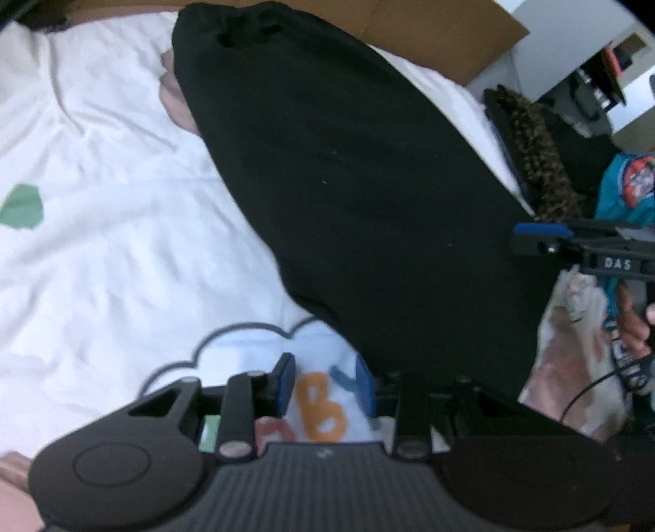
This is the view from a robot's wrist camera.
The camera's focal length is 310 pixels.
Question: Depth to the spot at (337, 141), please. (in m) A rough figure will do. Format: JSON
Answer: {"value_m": 0.24}

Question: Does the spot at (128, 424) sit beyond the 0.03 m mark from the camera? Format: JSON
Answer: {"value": true}

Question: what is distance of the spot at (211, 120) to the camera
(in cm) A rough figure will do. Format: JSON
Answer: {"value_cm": 21}

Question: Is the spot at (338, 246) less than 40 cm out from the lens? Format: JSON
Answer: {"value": true}

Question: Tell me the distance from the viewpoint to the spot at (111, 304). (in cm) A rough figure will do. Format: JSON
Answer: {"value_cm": 16}

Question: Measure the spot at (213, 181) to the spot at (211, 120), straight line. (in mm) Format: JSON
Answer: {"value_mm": 57}

